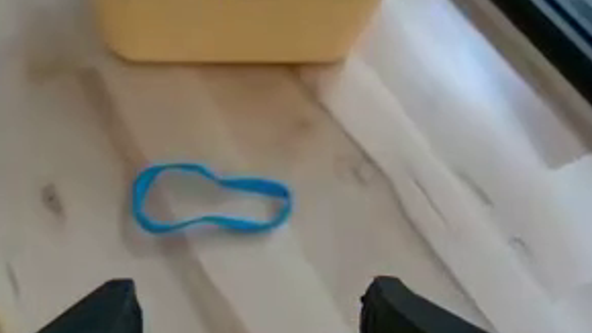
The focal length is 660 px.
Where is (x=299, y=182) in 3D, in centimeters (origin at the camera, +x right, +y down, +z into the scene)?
(0.0, 0.8, 31.8)

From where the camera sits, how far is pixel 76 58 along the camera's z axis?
0.337 m

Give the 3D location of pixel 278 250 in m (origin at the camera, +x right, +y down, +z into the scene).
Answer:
(-0.008, 0.037, 0.296)

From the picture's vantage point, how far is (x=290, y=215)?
30.7 cm

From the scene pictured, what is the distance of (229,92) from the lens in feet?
1.119

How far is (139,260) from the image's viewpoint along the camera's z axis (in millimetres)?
280

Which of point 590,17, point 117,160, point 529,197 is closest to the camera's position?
point 117,160

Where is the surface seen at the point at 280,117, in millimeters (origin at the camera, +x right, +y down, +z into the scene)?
(-9, -24, 338)

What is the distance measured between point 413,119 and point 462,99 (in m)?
0.032

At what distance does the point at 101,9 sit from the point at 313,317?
0.172 m

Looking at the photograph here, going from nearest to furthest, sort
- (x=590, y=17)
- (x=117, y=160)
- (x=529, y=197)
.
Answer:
(x=117, y=160)
(x=529, y=197)
(x=590, y=17)

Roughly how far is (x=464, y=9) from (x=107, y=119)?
0.218 metres

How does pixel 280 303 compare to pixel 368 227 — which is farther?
pixel 368 227

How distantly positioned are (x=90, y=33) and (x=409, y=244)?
196 mm

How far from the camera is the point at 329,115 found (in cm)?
34.4

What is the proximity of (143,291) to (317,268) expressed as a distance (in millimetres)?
76

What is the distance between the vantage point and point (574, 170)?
0.350 metres

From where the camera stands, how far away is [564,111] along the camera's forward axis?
0.371 m

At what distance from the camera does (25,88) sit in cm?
32.1

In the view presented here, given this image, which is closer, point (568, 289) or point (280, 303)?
point (280, 303)

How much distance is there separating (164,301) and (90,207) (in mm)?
56

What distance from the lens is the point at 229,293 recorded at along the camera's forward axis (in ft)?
0.918

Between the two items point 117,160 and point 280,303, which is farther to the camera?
point 117,160
